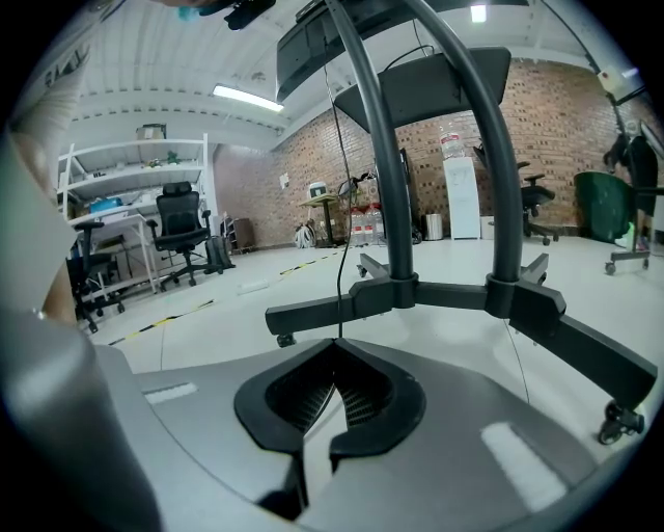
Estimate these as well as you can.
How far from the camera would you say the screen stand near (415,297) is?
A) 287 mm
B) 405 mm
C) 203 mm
A)
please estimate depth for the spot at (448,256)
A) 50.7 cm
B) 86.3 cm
B)
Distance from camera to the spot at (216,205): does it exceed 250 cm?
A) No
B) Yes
B)
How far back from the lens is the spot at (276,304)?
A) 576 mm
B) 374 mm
A)
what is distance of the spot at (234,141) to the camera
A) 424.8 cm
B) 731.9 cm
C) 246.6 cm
C)
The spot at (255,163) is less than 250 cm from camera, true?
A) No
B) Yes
A)
